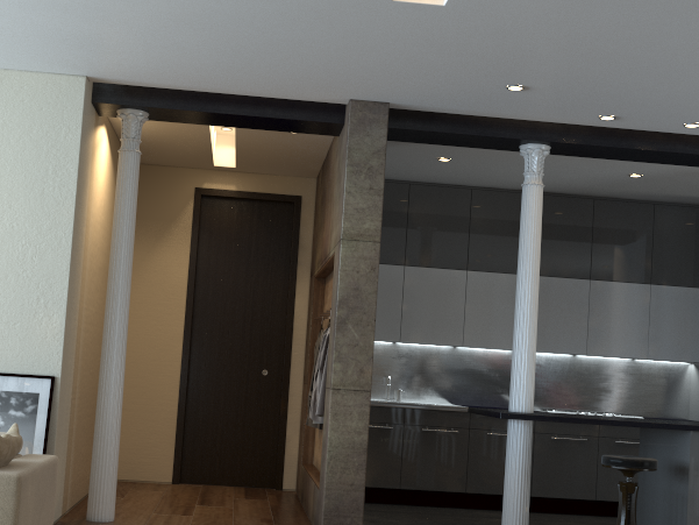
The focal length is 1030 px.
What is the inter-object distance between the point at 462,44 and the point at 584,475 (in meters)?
4.91

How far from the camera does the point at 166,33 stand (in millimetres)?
5932

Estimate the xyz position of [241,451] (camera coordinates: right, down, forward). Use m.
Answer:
(-1.03, 1.79, 9.73)

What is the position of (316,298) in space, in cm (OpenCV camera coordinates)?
(-30, 33, 933)

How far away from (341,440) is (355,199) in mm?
1625

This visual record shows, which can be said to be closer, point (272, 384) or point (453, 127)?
point (453, 127)

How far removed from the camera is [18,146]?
6.82m

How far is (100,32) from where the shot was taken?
5.98m

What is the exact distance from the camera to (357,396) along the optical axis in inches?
271

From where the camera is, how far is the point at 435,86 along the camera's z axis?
6.67 meters

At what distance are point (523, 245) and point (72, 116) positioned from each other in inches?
130

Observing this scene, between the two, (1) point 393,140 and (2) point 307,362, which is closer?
(1) point 393,140

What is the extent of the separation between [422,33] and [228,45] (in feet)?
3.89

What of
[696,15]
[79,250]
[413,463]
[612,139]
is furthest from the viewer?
[413,463]

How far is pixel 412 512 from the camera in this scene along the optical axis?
8.67 metres

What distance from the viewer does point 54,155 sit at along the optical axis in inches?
269

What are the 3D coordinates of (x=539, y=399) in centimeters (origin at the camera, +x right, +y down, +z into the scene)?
(186, 135, 1013)

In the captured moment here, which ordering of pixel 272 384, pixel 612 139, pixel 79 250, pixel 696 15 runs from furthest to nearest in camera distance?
1. pixel 272 384
2. pixel 612 139
3. pixel 79 250
4. pixel 696 15

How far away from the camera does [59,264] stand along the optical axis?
6770 mm

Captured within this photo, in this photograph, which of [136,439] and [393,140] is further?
[136,439]

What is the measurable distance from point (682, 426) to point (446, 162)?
3.06 metres

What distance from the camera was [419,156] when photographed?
8755mm

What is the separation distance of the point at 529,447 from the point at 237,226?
385 cm
